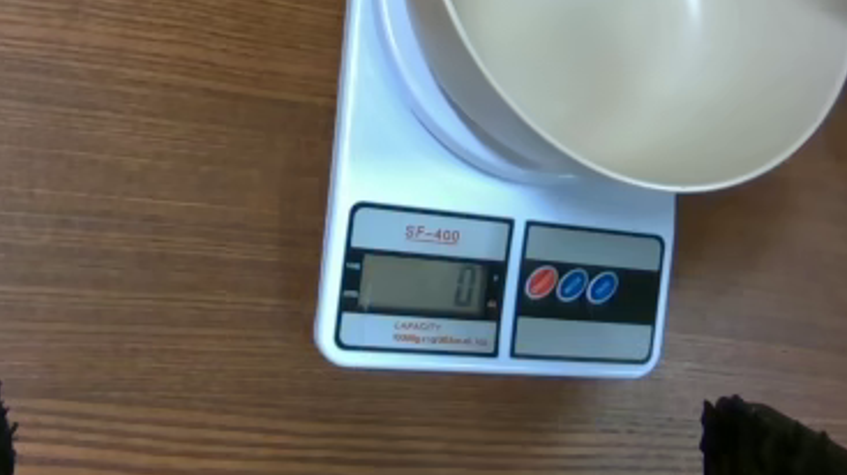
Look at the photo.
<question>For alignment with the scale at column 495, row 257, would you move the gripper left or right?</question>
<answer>right</answer>
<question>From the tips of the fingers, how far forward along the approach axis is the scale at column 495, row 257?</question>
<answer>180 mm</answer>
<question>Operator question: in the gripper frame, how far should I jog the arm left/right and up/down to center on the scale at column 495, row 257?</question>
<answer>47 mm to the right, then 89 mm down</answer>
